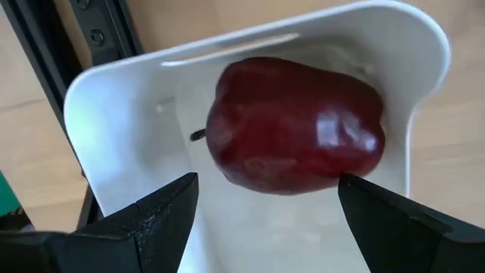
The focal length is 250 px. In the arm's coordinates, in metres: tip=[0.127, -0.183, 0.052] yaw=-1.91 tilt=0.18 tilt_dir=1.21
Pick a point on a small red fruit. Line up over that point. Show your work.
Small red fruit: at (295, 124)
Where the gripper would land: (267, 181)
Offset right in the image ≈ 0.010 m
Offset up in the image ≈ 0.028 m
Image right, in the arm's axes = (cos(yaw), sin(yaw)) = (cos(-1.91), sin(-1.91)) = (-0.333, -0.943)
Image up, in the arm's axes = (-sin(yaw), cos(yaw)) = (0.943, -0.333)
Move = offset right × image right + offset up × image up = 0.010 × (-0.333, -0.943) + 0.028 × (0.943, -0.333) = (0.023, -0.019) m
Goal = tip + move = (0.127, -0.183) + (0.023, -0.019) = (0.150, -0.202) m
Length of the move = √(0.023² + (-0.019)²) = 0.030 m
Lined up to begin with (within 0.02 m)? 0.030 ≥ 0.02, so no
